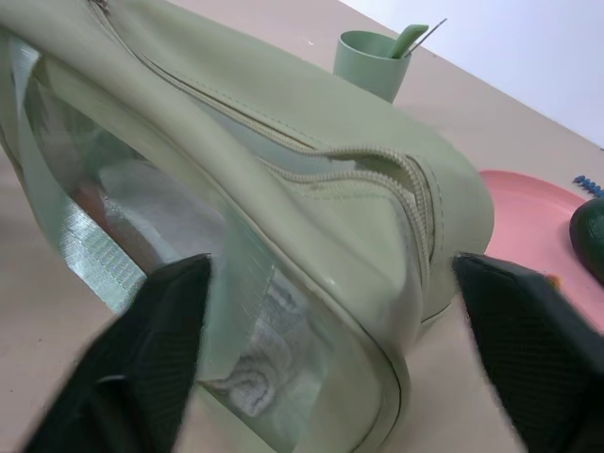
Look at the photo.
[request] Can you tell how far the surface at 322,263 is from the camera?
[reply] 8.8 centimetres
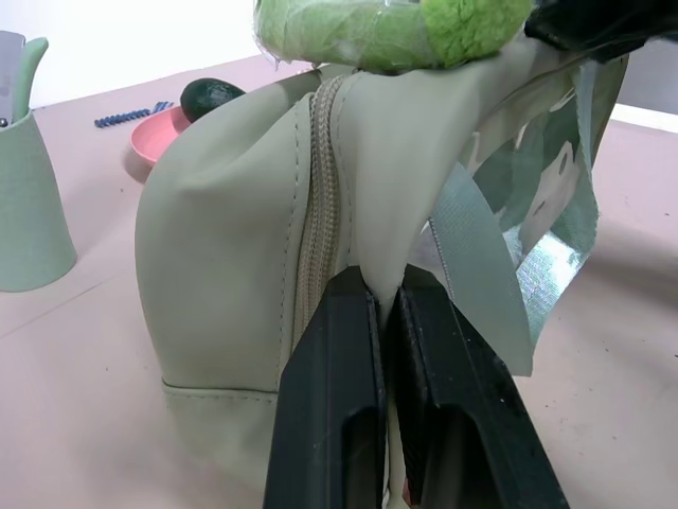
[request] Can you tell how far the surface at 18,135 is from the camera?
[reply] 23.3 centimetres
